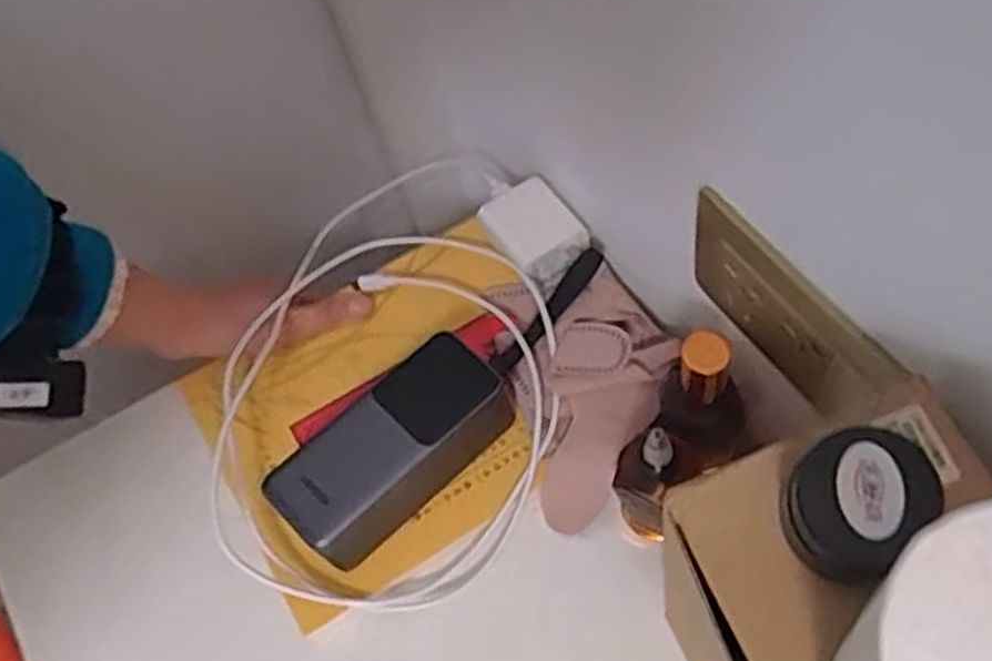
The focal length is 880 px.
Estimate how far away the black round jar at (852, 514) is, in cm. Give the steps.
Opposite edges: (780, 505), (945, 505)
Physical span ≈ 5.3 cm
Span in pixels = 945 - 780 = 165 px
Distance = focal length · physical span / span in pixels = 880 · 5.3 / 165 = 28.3 cm
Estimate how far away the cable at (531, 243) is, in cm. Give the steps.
Opposite edges: (413, 167), (413, 612)
Physical span ≈ 26.4 cm
Span in pixels = 612 - 167 = 445 px
Distance = focal length · physical span / span in pixels = 880 · 26.4 / 445 = 52.2 cm
